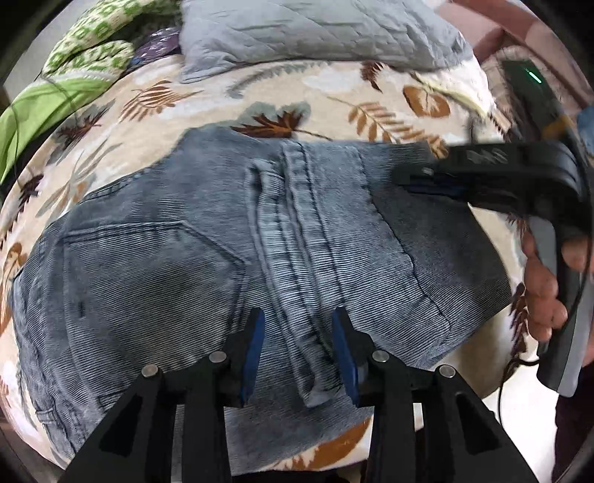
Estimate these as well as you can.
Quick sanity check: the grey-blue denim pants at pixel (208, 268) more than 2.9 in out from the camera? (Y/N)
Y
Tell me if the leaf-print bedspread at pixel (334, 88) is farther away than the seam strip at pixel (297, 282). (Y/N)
Y
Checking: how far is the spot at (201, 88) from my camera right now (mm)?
~269 mm
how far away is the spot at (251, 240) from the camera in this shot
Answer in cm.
~14.9 cm
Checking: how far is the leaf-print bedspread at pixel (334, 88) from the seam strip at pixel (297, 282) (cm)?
~31.2 cm
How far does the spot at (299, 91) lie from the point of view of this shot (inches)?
~10.5 in
